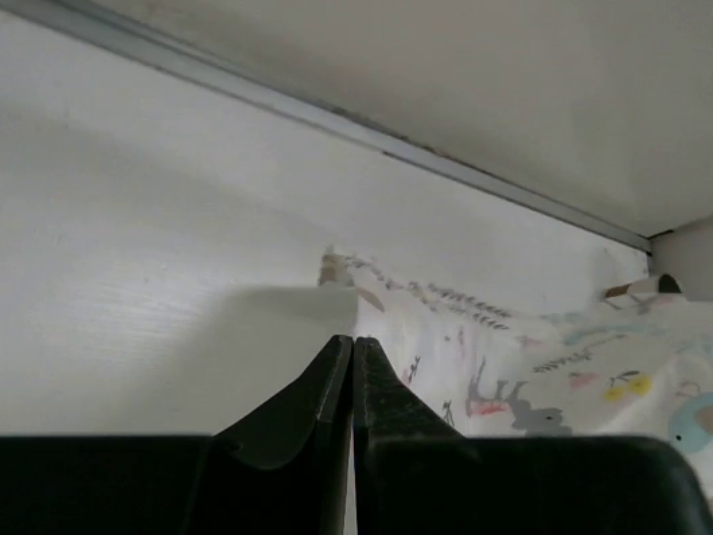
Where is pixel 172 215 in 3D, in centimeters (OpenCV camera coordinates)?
(-14.5, -4.0, 42.0)

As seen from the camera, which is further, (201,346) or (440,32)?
(440,32)

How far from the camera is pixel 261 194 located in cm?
46.9

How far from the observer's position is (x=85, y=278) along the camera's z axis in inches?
14.75

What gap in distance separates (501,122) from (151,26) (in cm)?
34.8

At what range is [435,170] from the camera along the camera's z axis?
1.975 ft

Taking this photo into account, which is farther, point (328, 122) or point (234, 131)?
point (328, 122)

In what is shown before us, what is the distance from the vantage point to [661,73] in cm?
48.3

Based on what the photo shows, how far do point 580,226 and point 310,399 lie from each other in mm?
731

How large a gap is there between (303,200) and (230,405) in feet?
0.64

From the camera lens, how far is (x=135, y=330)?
0.38 metres

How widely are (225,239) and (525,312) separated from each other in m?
0.37

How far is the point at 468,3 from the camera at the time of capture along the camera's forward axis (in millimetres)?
412

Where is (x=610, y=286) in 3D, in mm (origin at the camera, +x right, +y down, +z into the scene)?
(367, 28, 747)

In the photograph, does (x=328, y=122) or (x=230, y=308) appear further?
(x=328, y=122)

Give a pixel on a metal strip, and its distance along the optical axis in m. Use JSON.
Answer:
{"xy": [339, 124], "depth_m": 0.539}

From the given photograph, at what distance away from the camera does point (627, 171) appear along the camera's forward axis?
0.66 meters

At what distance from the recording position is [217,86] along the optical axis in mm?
471

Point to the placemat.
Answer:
[571, 362]
